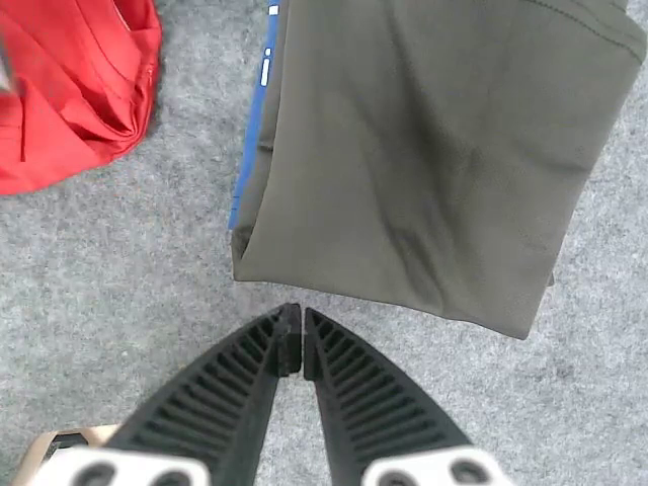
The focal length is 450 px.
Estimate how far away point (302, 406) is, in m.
0.285
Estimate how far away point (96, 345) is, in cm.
25.7
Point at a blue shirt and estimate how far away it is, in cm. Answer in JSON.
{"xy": [251, 162], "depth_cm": 22.7}
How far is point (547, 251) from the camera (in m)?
0.194
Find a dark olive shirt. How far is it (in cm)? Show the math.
Location: (436, 153)
Edges: (262, 105), (590, 173)
Size in pixels = √((590 − 262)² + (173 − 105)²) = 335 px
True size ≈ 14.5 cm
Distance from the camera = focal length × true size / size in pixels = 450 × 14.5 / 335 = 19.5 cm
